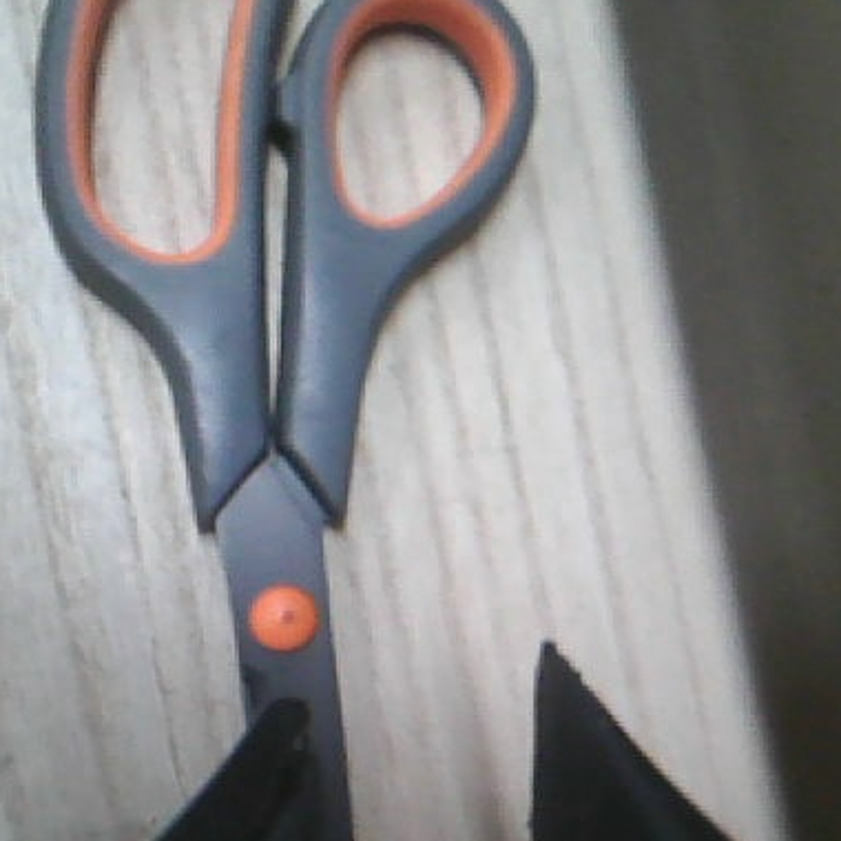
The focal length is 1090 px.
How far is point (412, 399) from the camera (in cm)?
18.0
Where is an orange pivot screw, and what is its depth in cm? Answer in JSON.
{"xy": [284, 618], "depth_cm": 16.2}
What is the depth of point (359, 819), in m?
0.168
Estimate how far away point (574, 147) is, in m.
0.196
